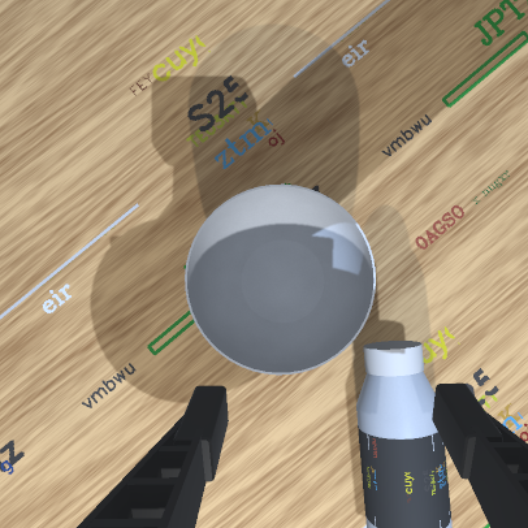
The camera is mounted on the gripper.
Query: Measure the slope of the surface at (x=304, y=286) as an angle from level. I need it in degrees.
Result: About 0 degrees
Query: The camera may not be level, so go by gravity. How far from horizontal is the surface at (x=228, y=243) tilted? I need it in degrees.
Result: About 53 degrees
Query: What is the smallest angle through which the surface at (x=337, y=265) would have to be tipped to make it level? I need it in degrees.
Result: About 45 degrees
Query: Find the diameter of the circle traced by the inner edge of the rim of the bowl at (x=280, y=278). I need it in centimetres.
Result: About 8.7 cm
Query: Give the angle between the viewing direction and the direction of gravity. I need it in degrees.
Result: About 6 degrees
